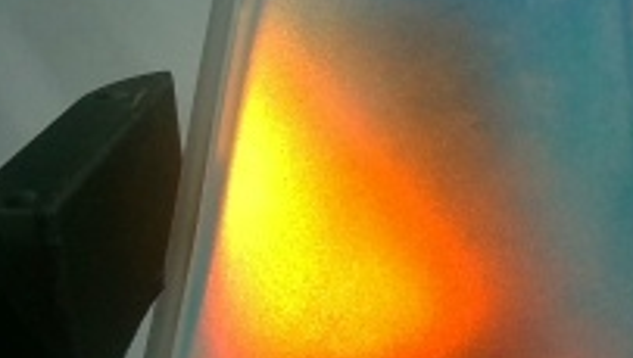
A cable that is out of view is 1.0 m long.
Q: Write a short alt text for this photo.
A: A close-up of a cloudy, shiny surface glowing yellow and orange, with a dark gripper finger beside it.
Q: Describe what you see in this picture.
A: A dark, angular gripper finger is at the left, next to a smooth panel-like object with a bright yellow and orange patch that fades to grey and blue, against a plain grey background.
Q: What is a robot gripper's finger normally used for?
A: It is used to grasp and hold objects.
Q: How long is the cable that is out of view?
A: 1.0 m
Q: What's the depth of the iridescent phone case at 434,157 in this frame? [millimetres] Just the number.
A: 84
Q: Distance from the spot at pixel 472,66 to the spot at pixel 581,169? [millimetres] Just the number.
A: 19
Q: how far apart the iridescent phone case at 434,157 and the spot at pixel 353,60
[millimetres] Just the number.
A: 17
